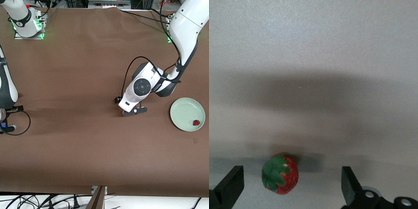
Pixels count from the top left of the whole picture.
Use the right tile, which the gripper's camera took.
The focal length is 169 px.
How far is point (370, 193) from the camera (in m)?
0.104
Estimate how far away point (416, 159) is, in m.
0.164
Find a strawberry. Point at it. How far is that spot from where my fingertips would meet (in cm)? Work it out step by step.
Where the fingertips would meet: at (293, 170), depth ~ 16.4 cm
Strawberry: at (279, 175), depth ~ 14.0 cm
Forward = object depth - fingertip depth = 14.0 - 16.4 = -2.4 cm
Right of the fingertips ~ -0.9 cm
Down from the fingertips ~ -0.5 cm
Total distance = sqrt(forward**2 + right**2 + down**2) = sqrt((-2.4)**2 + (-0.9)**2 + (-0.5)**2) = 2.6 cm
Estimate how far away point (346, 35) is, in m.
0.128
